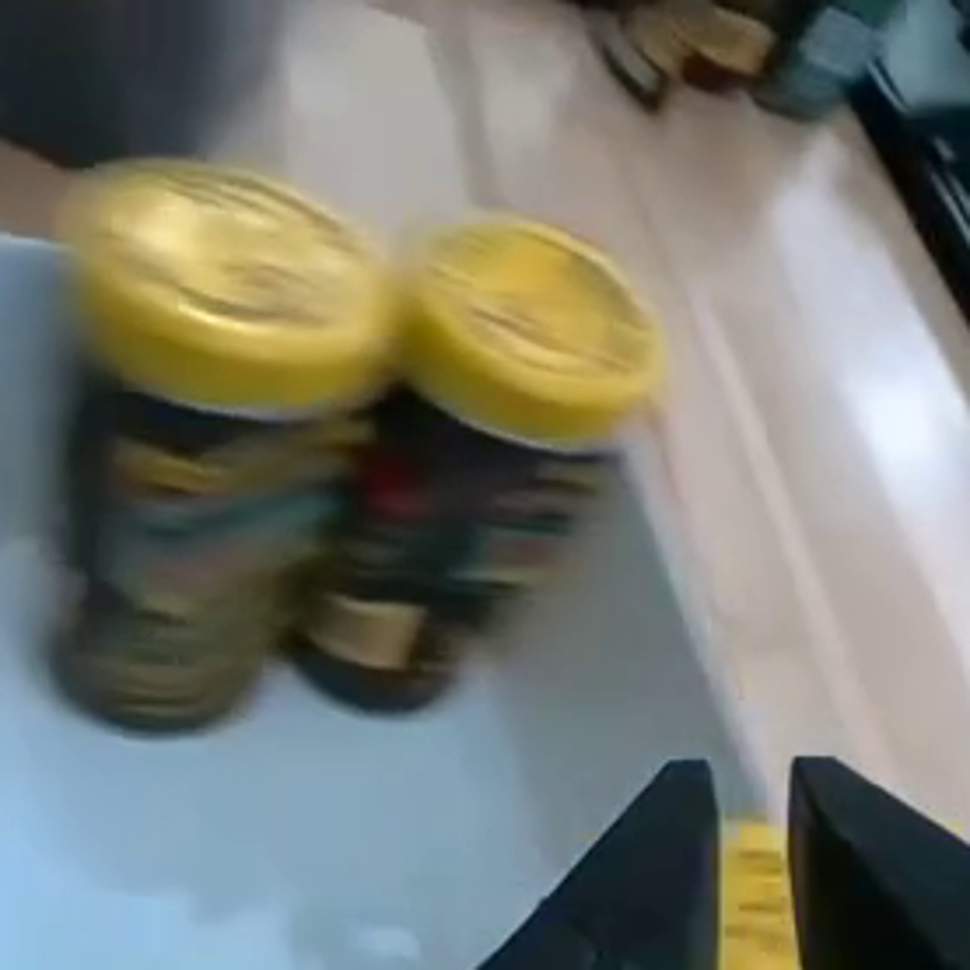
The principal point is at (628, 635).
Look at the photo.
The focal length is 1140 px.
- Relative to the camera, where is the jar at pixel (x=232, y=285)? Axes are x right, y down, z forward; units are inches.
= [-2.3, -2.0, 6.8]
